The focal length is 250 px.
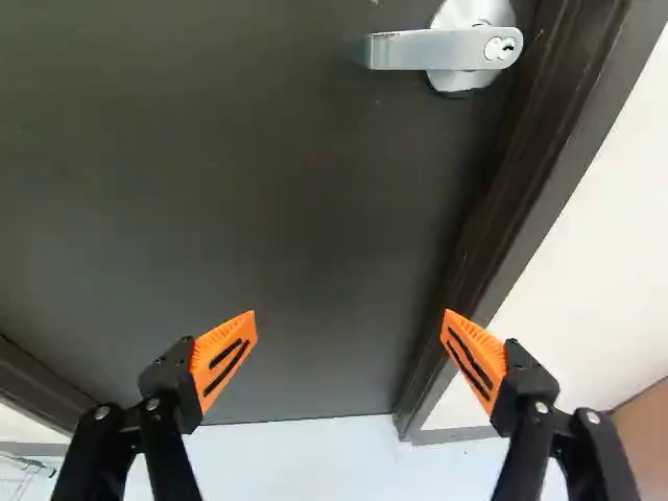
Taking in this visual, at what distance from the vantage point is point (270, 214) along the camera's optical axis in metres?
0.35

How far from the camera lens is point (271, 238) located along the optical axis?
1.235 ft

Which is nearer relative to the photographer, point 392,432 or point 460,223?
point 460,223

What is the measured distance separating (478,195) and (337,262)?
22.7 centimetres

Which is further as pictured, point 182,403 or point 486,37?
point 486,37

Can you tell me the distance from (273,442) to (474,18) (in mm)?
1117

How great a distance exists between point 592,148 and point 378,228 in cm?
23.9

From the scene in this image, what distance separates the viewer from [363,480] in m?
0.78

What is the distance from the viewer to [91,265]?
15.33 inches

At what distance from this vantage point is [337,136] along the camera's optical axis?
0.944ft

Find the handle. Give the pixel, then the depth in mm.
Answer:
(445,49), 188 mm

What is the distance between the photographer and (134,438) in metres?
0.10

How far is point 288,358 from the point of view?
23.79 inches

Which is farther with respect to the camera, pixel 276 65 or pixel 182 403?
pixel 276 65

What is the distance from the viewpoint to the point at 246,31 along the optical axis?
224 mm

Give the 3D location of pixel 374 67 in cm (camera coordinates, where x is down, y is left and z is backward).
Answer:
(-15.6, -2.4, -19.8)

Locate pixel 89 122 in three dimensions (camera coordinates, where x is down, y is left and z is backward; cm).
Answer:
(-15.1, 27.6, -26.2)

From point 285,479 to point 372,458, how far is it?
28.5 centimetres
